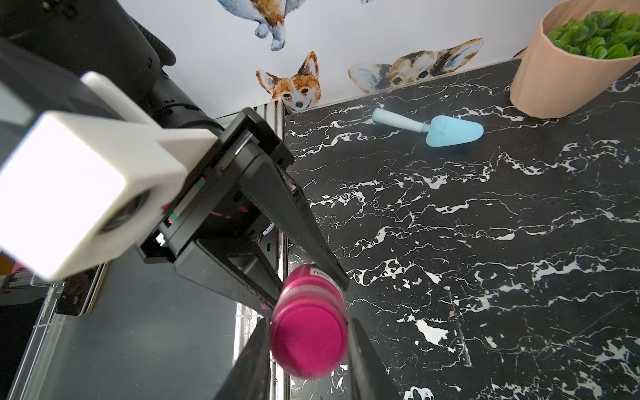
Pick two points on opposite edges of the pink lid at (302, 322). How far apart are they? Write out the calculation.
Physical size ≈ 2.8 cm
Endpoints: (272, 322), (345, 322)
Size in the image = 345 - 272 = 73 px
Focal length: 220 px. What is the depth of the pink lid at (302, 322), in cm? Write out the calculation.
Distance from the camera = focal length · physical size / size in the image = 220 · 2.8 / 73 = 8.4 cm
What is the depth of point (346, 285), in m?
0.122
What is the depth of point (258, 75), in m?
0.519
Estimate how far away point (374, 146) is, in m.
0.465
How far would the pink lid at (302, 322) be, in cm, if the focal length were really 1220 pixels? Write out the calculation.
Distance from the camera = focal length · physical size / size in the image = 1220 · 2.8 / 73 = 46.8 cm
